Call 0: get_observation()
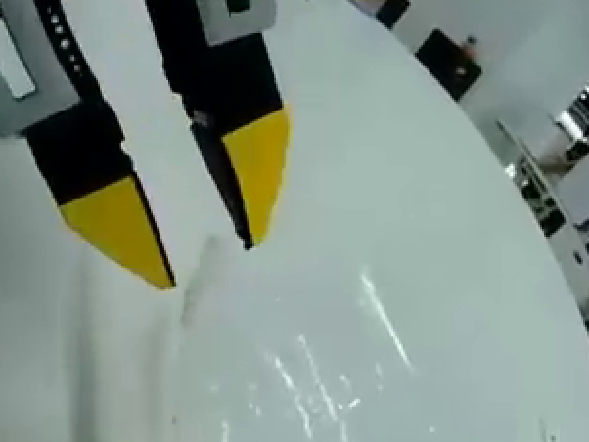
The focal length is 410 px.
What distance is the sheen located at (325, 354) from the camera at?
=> About 23.6 centimetres.
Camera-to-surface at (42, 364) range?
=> About 13.4 centimetres.
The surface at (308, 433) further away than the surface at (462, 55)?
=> No.
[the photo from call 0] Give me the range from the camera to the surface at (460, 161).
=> About 76.3 centimetres.
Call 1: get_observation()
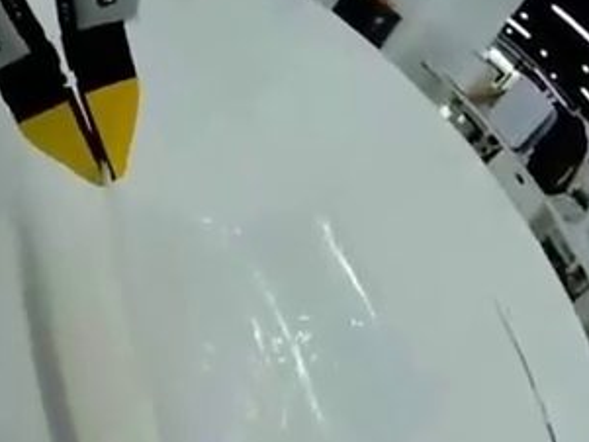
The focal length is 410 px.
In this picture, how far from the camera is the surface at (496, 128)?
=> About 208.8 centimetres.
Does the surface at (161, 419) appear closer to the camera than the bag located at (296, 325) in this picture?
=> Yes.
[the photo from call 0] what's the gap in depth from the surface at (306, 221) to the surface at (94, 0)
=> About 5.5 centimetres.
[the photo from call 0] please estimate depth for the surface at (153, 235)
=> About 11.3 centimetres.
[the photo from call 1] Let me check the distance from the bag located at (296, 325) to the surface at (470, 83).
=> About 238.8 centimetres.
